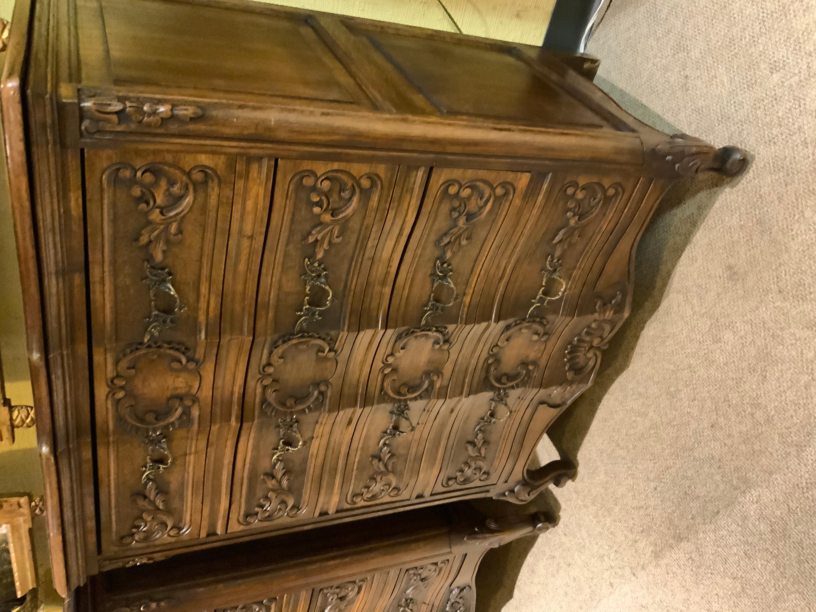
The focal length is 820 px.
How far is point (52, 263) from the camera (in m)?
1.05
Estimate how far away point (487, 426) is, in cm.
157.9
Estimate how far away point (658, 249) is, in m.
1.49
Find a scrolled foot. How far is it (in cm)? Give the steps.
Location: (698, 157)
Edges: (653, 151), (747, 163)
Span in pixels = √((747 − 653)² + (163 − 151)²) = 95 px
Real span ≈ 15.0 cm
Depth = focal length × real span ÷ span in pixels = 820 × 15.0 ÷ 95 = 129.5 cm
